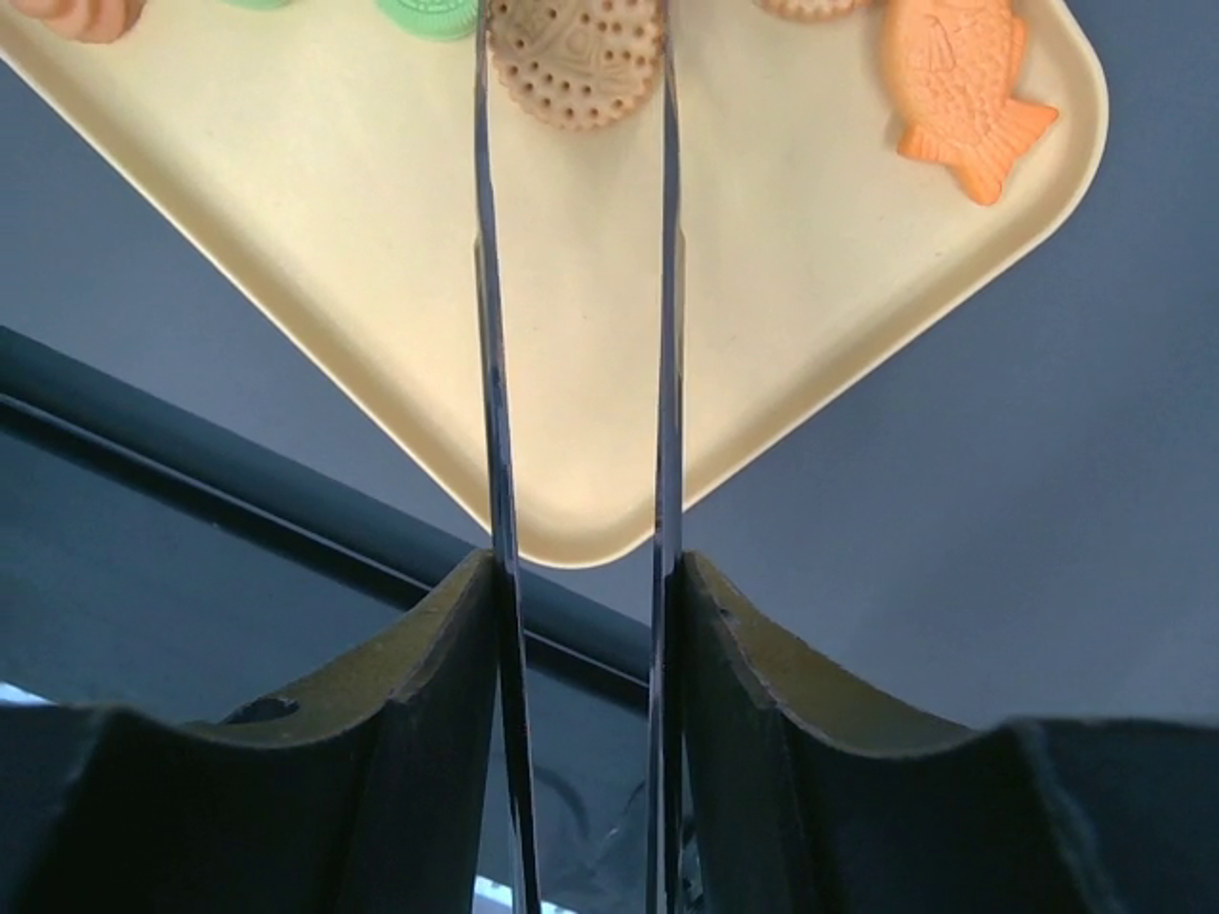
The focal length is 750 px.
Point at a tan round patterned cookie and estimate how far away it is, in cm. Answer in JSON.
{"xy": [578, 61], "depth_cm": 20.2}
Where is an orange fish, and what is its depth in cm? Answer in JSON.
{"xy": [949, 52], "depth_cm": 18.6}
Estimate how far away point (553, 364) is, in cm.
24.6
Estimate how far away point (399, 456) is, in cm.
26.6
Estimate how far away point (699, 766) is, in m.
0.111
